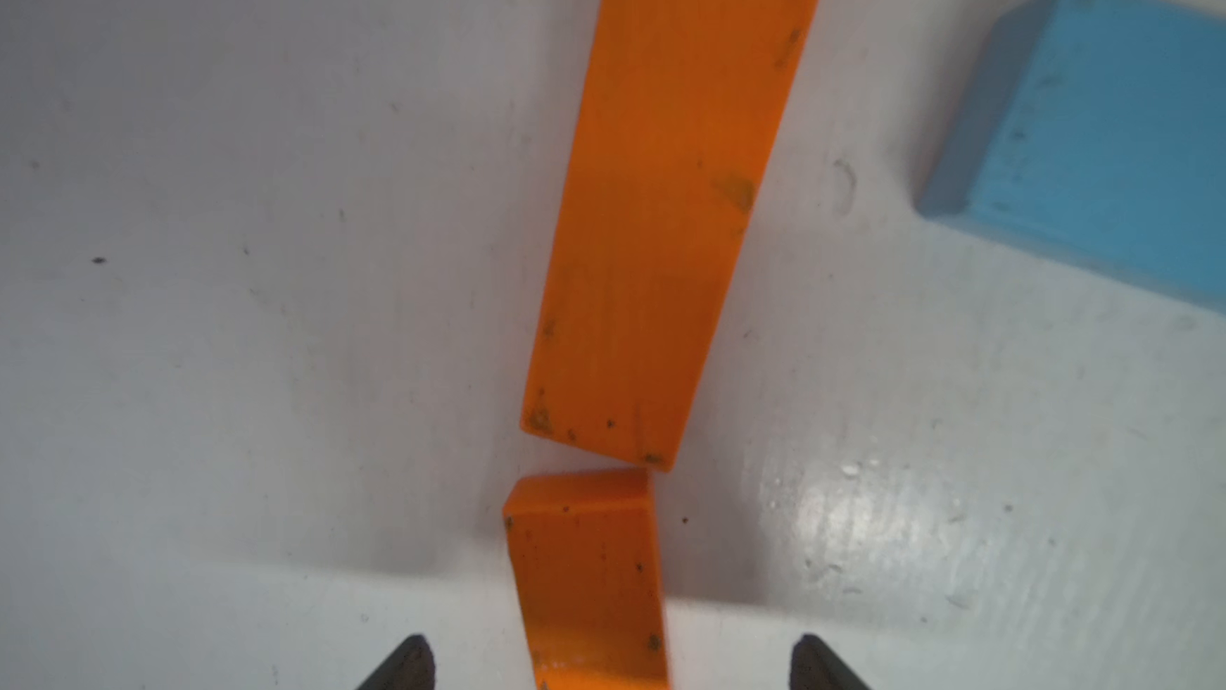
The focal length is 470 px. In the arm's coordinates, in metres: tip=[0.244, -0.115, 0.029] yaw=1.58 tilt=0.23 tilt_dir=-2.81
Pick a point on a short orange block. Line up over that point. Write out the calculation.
Short orange block: pixel (587, 588)
Where the gripper would land: (592, 647)
Error right in the image ≈ -0.001 m
Error up in the image ≈ 0.013 m
Image right, in the arm's axes = (cos(yaw), sin(yaw)) = (cos(1.58), sin(1.58)) = (-0.009, 1.000)
Image up, in the arm's axes = (-sin(yaw), cos(yaw)) = (-1.000, -0.009)
Move = error right × image right + error up × image up = -0.001 × (-0.009, 1.000) + 0.013 × (-1.000, -0.009) = (-0.013, -0.001) m
Goal = tip + move = (0.244, -0.115) + (-0.013, -0.001) = (0.231, -0.116) m
Distance to move = √((-0.013)² + (-0.001)²) = 0.013 m
Lined up before the move (within 0.02 m)? 0.013 < 0.02, so yes
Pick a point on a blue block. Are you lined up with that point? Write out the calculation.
Blue block: pixel (1103, 134)
Where the gripper would land: (592, 647)
Error right in the image ≈ 0.071 m
Error up in the image ≈ 0.087 m
Image right, in the arm's axes = (cos(yaw), sin(yaw)) = (cos(1.58), sin(1.58)) = (-0.009, 1.000)
Image up, in the arm's axes = (-sin(yaw), cos(yaw)) = (-1.000, -0.009)
Move = error right × image right + error up × image up = 0.071 × (-0.009, 1.000) + 0.087 × (-1.000, -0.009) = (-0.088, 0.070) m
Goal = tip + move = (0.244, -0.115) + (-0.088, 0.070) = (0.156, -0.045) m
Distance to move = √((-0.088)² + 0.070²) = 0.112 m
Lined up (within 0.02 m)? 0.112 ≥ 0.02, so no
